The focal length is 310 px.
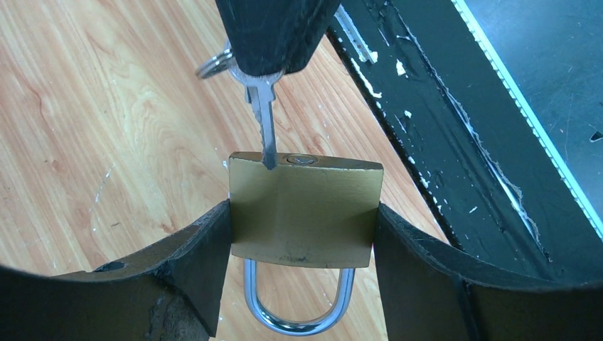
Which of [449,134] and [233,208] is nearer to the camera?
[233,208]

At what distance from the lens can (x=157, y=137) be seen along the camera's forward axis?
264 millimetres

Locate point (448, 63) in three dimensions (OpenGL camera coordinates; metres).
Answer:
(0.133, 0.103, -0.287)

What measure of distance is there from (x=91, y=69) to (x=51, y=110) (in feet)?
0.157

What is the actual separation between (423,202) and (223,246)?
205 millimetres

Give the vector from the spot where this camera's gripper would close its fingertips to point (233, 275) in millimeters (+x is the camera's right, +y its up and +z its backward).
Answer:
(-60, -68, -108)

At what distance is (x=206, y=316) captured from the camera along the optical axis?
0.336ft

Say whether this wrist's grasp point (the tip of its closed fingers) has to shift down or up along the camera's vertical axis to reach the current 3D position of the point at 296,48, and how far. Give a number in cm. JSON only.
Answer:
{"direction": "up", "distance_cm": 4.9}

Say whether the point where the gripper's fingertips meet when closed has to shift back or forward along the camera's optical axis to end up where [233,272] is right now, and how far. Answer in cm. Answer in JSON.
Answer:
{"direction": "forward", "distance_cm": 10.8}

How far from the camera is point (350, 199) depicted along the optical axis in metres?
0.130

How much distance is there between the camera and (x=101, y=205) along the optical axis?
255mm

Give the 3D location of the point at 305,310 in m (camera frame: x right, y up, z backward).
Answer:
(-0.001, -0.115, -0.258)

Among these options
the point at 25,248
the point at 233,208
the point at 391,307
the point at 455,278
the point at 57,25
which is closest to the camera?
the point at 455,278

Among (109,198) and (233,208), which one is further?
(109,198)

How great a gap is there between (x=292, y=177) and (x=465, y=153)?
0.217 m

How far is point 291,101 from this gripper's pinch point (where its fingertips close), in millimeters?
151

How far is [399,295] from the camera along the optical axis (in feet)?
0.337

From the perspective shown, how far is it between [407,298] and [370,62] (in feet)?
0.784

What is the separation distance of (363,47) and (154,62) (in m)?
0.190

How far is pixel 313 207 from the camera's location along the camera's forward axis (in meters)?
0.131

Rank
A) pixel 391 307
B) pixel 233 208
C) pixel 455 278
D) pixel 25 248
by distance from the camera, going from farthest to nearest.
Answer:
pixel 25 248 > pixel 233 208 > pixel 391 307 > pixel 455 278

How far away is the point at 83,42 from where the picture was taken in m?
0.268

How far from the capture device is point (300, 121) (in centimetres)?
27.4

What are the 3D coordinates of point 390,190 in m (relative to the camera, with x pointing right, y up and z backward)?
(0.074, -0.015, -0.274)

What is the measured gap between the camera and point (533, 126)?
28.6 centimetres

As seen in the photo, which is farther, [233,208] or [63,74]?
[63,74]

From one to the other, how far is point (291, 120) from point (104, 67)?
0.171 metres
